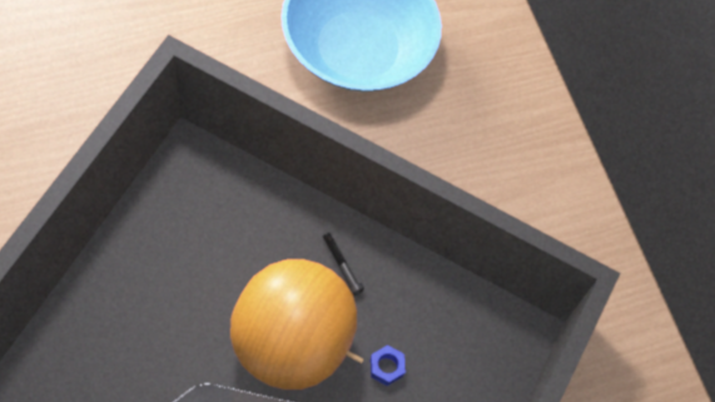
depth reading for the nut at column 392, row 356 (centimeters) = 65.9
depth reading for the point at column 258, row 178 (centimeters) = 71.1
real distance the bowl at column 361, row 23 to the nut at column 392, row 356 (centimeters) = 24.3
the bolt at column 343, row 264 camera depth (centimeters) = 68.2
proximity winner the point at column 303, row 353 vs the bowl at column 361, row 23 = point at column 303, row 353
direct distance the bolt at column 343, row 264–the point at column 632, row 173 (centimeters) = 70.8
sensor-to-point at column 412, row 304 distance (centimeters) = 68.2
